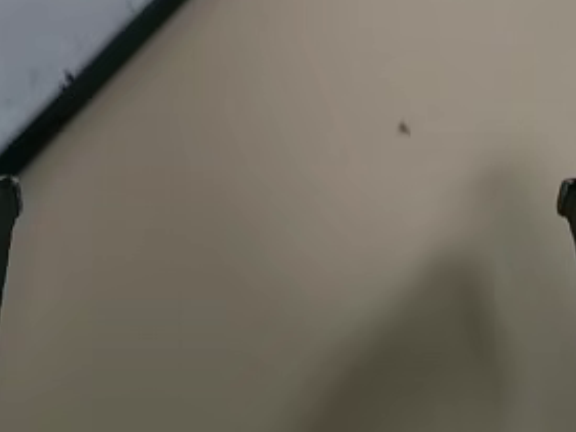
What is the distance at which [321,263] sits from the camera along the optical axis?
122mm

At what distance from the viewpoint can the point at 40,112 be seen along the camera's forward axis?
123 mm

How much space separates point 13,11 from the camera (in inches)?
4.67

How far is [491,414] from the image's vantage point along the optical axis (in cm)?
11.2

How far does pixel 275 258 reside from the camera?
122 millimetres

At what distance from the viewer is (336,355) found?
117mm

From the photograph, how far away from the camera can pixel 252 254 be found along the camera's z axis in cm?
12.2

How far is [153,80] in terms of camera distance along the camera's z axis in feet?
0.43

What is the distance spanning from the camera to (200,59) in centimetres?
13.2
